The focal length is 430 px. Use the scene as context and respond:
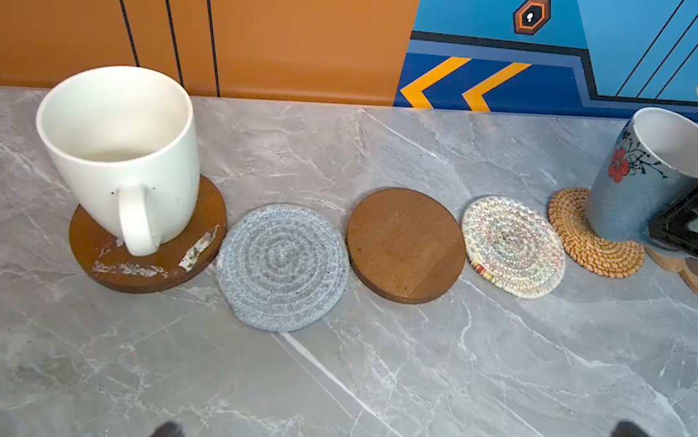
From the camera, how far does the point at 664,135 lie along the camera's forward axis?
0.355 m

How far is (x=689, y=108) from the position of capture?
595 mm

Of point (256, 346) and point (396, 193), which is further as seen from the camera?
point (396, 193)

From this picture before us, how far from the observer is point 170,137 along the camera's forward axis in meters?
0.317

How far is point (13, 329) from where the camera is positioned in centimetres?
31.2

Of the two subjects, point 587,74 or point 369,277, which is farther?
point 587,74

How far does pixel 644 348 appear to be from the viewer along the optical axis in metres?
0.360

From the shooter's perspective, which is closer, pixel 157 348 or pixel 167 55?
pixel 157 348

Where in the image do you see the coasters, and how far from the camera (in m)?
(512,246), 0.397 m

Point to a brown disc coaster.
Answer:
(146, 263)

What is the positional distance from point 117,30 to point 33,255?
0.683ft

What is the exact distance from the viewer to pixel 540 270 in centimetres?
38.5

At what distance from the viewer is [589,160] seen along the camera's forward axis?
497 mm

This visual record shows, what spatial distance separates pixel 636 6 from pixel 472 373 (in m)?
0.437

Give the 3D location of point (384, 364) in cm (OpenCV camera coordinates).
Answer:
(2.9, 10.3, 32.6)

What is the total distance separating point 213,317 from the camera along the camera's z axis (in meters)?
0.332

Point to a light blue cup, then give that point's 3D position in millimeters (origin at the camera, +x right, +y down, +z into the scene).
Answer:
[635, 173], at (240, -35, 330)

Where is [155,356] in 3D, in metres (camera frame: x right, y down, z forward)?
(-0.129, 0.087, 0.313)

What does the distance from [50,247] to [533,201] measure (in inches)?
17.06

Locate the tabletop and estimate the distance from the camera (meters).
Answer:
(1, 391), 0.291 meters

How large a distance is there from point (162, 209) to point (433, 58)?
333 mm
